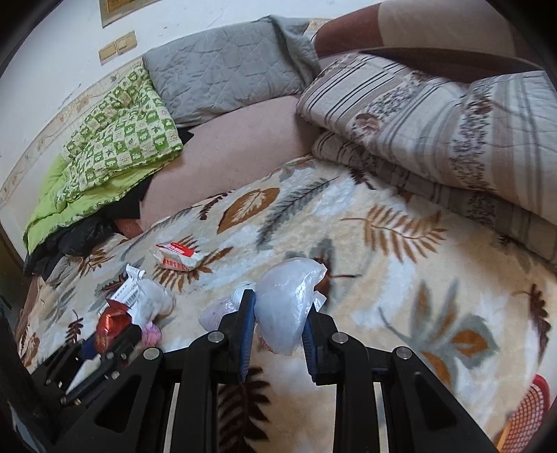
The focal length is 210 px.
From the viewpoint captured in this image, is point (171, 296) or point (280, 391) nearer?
point (280, 391)

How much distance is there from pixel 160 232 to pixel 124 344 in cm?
37.8

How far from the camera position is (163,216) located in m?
0.544

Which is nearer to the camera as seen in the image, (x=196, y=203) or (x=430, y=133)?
(x=430, y=133)

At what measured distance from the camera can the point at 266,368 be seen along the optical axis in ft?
0.607

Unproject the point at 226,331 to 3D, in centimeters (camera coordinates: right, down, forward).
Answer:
(-2.1, 3.9, 8.4)

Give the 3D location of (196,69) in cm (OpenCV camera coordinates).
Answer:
(-24.3, -52.7, 46.7)

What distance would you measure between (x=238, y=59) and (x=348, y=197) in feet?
1.942

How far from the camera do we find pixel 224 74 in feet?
1.687

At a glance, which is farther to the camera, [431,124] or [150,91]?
[150,91]

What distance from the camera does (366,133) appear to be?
1.173 ft

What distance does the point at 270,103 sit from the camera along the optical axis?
586mm

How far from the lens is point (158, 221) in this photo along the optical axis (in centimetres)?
54.3

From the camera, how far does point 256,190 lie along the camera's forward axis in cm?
50.1

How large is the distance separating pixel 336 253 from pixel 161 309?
24.8 centimetres

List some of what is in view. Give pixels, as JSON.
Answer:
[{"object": "crumpled clear plastic bag", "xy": [285, 307]}]

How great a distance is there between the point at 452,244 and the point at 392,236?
9.5 centimetres

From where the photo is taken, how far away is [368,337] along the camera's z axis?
0.180 m
